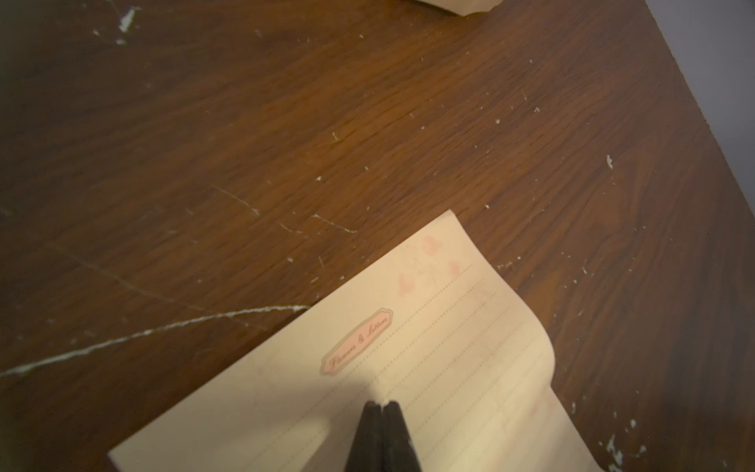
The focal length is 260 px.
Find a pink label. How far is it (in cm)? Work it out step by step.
Location: (357, 342)
Opposite edges: (321, 374), (390, 310)
Size in the image = √((390 − 321)² + (374 − 310)²) = 94 px
Real size ≈ 3.3 cm
Distance = focal length × real size ÷ size in the image = 260 × 3.3 ÷ 94 = 9.1 cm
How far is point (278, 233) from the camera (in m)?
0.10
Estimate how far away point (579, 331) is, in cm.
15.0
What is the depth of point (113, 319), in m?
0.07
